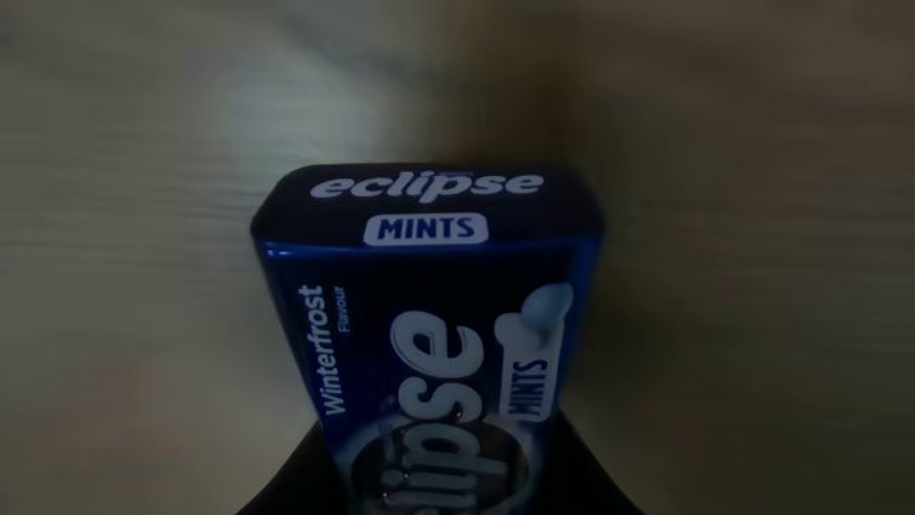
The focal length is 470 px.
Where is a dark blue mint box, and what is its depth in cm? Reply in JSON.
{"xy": [426, 258], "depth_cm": 5.2}
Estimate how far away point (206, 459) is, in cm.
13.6
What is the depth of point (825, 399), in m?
0.131
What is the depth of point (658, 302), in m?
0.124
